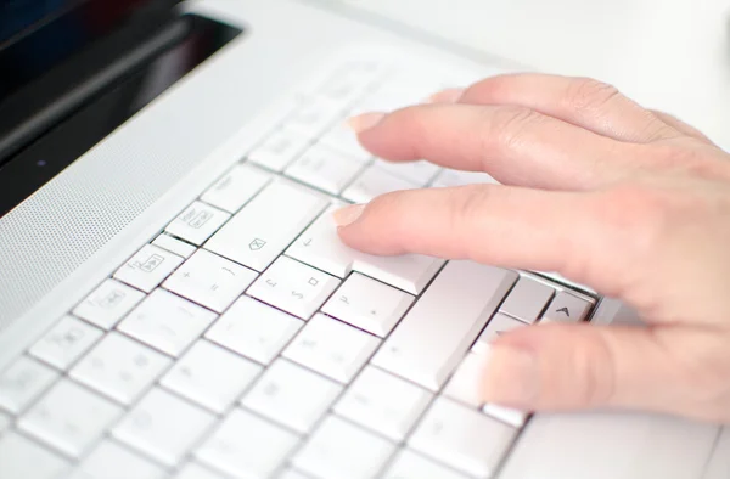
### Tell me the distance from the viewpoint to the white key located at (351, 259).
around 29.6 centimetres

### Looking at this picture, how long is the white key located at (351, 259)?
around 3.3 centimetres

